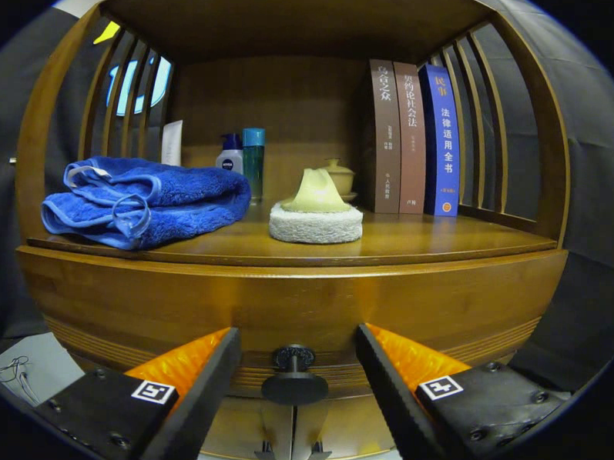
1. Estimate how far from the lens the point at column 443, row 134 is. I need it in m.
Approximately 0.290 meters.
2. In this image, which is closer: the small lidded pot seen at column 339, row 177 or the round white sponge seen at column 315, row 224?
The round white sponge.
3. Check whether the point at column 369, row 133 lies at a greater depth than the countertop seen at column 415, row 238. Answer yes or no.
Yes.
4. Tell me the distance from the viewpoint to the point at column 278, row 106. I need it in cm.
Approximately 43.4 centimeters.
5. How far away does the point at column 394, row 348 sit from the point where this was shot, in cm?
Approximately 10.6 centimeters.
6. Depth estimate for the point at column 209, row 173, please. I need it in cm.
Approximately 23.0 centimeters.
